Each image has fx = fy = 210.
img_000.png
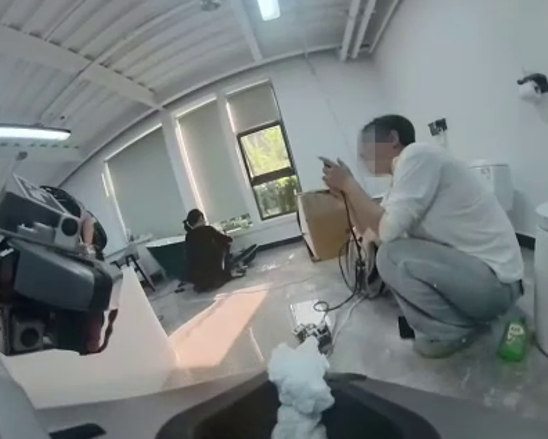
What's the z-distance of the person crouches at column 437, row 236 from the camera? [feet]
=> Roughly 1.7 feet
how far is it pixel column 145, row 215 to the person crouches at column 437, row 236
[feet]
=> Roughly 12.8 feet
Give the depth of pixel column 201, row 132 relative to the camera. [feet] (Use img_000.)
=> Roughly 10.5 feet
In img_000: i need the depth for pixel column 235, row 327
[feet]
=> Roughly 3.7 feet
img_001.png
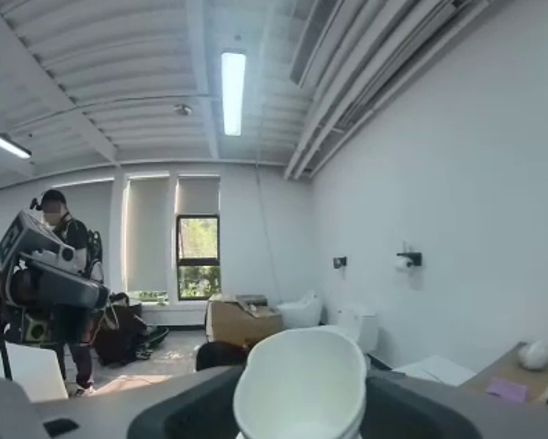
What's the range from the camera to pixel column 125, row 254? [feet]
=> Roughly 9.9 feet
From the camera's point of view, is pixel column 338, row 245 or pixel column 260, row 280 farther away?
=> Pixel column 260, row 280
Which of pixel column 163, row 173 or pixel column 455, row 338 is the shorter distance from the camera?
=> Pixel column 455, row 338
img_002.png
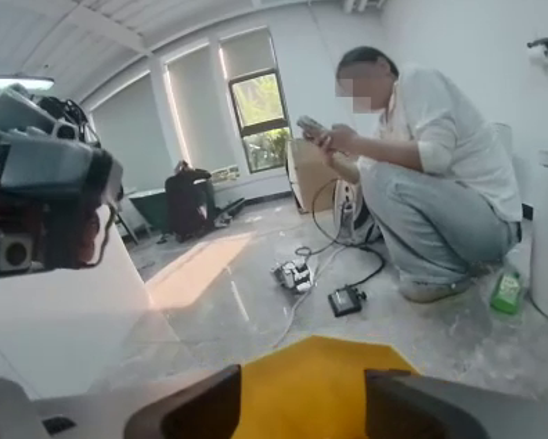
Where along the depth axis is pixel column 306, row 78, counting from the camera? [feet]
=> Roughly 8.4 feet
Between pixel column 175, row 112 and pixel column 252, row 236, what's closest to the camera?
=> Pixel column 252, row 236
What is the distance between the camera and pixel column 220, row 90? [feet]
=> Roughly 9.3 feet
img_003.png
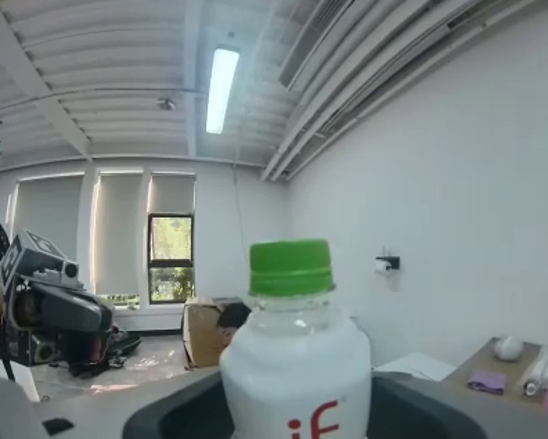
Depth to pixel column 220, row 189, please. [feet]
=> Roughly 10.9 feet
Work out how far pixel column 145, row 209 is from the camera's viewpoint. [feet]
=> Roughly 9.9 feet
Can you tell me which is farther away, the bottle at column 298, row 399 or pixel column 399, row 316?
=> Pixel column 399, row 316
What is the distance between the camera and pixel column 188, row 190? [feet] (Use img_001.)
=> Roughly 11.3 feet
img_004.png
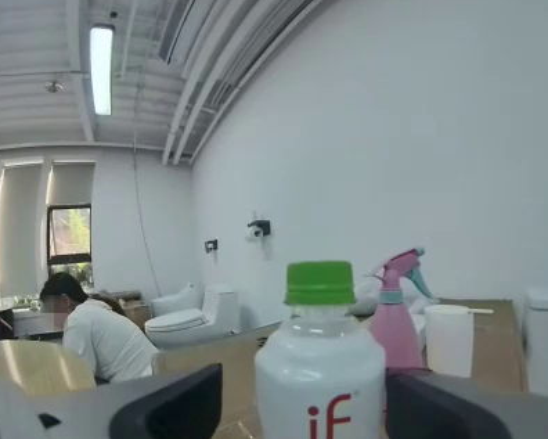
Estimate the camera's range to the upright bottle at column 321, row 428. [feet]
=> Roughly 0.2 feet
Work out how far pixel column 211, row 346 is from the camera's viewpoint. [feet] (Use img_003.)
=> Roughly 5.9 feet
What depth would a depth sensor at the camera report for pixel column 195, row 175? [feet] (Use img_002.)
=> Roughly 6.5 feet
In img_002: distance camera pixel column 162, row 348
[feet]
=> Roughly 2.1 feet
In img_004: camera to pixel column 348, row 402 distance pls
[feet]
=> Roughly 0.2 feet
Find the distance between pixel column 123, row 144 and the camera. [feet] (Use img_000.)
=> Roughly 10.8 feet
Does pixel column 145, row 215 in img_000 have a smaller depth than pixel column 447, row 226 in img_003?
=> No
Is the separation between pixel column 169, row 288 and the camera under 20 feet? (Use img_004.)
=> Yes
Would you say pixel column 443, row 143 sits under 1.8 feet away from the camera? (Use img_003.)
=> No
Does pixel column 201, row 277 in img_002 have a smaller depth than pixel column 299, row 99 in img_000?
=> Yes
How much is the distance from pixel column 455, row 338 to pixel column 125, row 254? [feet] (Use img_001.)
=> Roughly 13.4 feet
